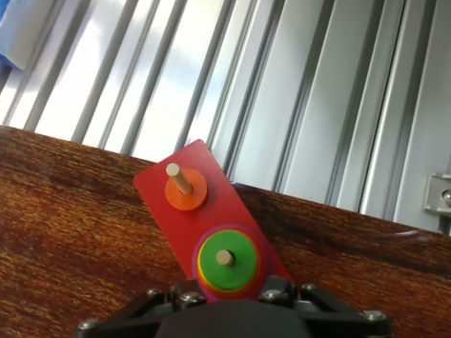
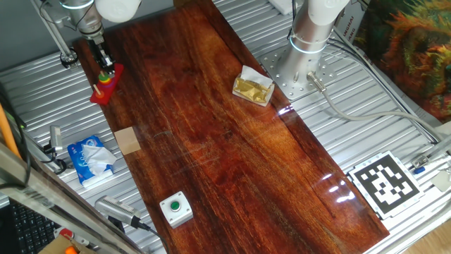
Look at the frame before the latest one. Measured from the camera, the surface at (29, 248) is 31.7 centimeters away.
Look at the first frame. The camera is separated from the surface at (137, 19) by 36.4 centimeters.
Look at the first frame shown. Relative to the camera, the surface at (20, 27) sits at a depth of 34.2 centimeters.
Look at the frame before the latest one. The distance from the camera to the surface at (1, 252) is 31.8 centimeters.
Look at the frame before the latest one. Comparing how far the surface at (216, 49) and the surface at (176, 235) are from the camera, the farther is the surface at (216, 49).
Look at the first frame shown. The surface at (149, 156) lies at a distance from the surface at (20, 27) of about 14.3 centimeters.
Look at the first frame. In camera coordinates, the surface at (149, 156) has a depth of 33.2 centimeters.
